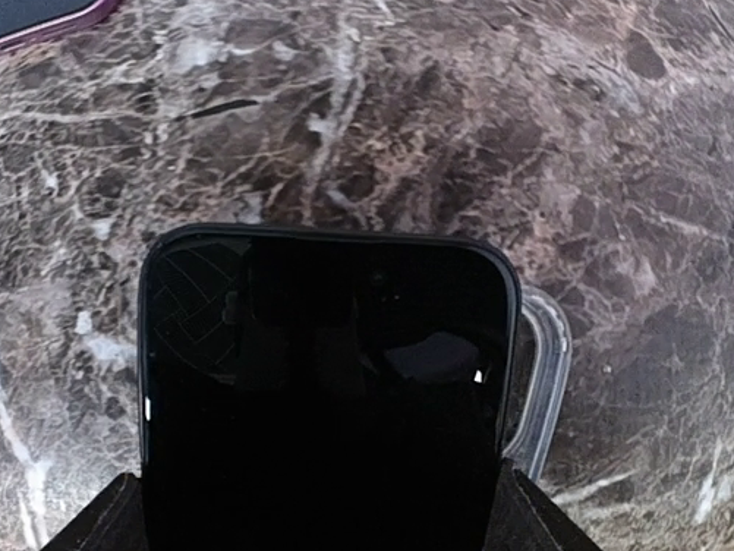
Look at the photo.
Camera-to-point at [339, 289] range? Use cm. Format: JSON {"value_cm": 8.9}
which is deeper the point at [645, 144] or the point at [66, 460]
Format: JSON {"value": "point at [645, 144]"}
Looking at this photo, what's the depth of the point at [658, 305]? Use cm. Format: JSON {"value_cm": 12.8}
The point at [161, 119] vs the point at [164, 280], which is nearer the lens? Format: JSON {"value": "point at [164, 280]"}
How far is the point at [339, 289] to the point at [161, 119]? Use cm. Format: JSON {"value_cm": 6.8}
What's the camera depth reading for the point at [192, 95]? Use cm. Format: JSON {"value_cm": 11.7}
